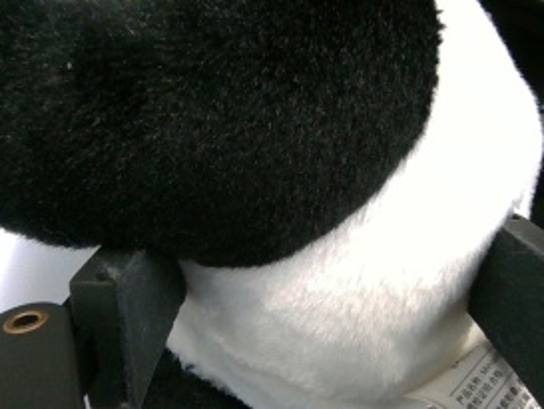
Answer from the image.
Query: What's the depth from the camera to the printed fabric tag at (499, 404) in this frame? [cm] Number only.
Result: 7.9
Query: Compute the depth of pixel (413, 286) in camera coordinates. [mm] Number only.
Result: 99
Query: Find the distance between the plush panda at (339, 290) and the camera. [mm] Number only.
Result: 97
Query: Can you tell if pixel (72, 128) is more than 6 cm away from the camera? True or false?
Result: True.
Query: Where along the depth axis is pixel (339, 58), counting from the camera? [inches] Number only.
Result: 3.2
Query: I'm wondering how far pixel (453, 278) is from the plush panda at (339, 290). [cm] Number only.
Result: 2.4
